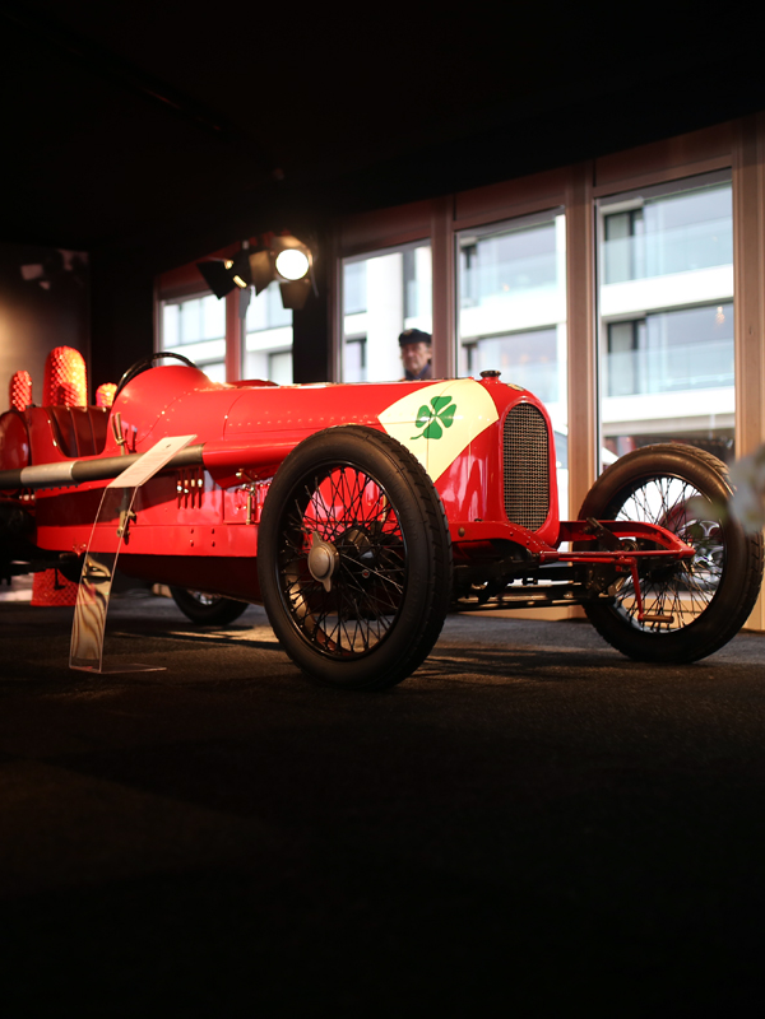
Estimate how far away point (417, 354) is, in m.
6.914
